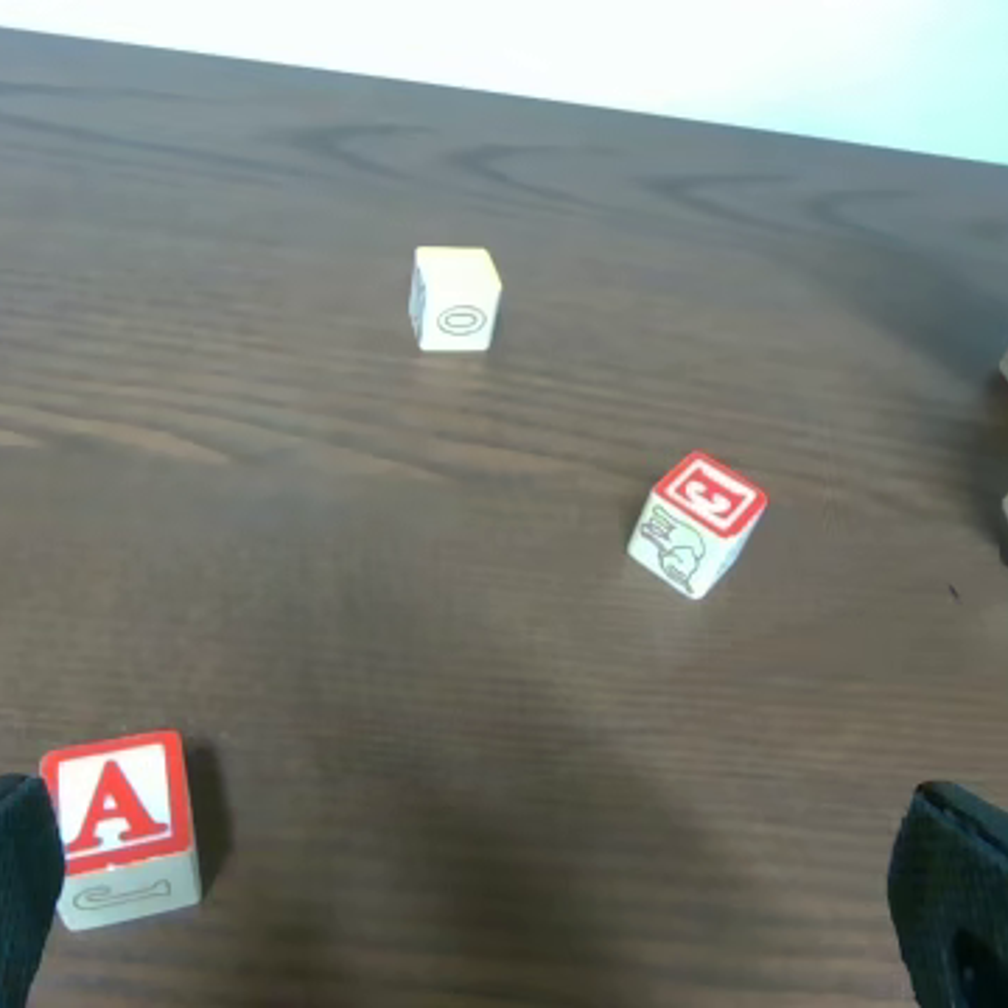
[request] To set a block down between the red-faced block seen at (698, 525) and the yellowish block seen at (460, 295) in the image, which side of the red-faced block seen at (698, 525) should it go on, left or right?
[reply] Left
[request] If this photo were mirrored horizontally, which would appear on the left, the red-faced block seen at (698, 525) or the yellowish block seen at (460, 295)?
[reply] The red-faced block
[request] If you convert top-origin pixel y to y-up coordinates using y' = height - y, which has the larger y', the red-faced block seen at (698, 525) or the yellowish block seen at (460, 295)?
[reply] The yellowish block
